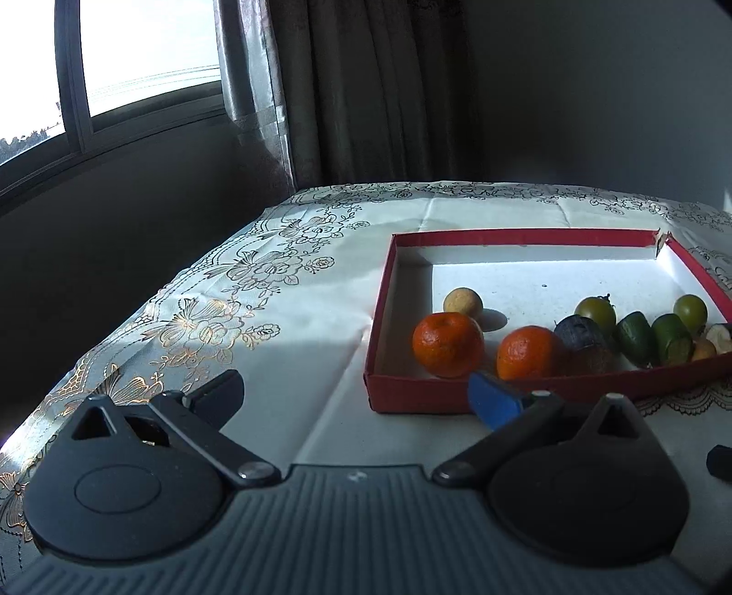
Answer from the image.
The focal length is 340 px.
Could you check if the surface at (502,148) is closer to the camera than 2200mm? yes
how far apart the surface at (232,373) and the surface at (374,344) roughly 99mm
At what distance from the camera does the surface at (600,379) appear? roughly 146mm
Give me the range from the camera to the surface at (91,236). roughly 568mm
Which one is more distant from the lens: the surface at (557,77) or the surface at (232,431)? the surface at (557,77)
